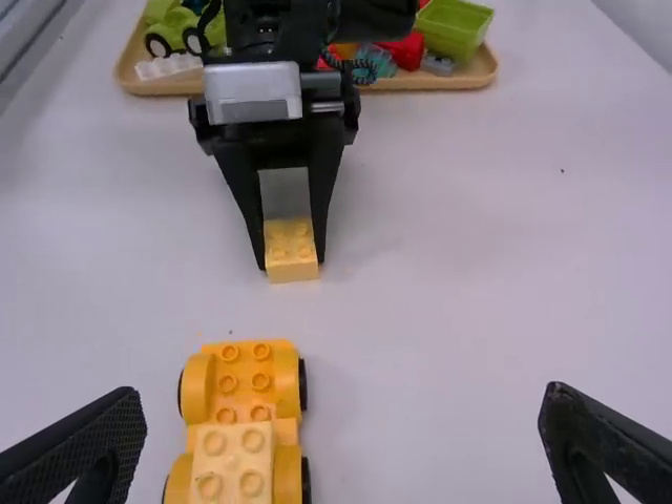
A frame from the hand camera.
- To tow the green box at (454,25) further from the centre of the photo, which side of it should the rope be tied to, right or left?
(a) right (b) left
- (a) right
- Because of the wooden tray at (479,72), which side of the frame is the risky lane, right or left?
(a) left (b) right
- (b) right
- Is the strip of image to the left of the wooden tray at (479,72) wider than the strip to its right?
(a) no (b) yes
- (b) yes
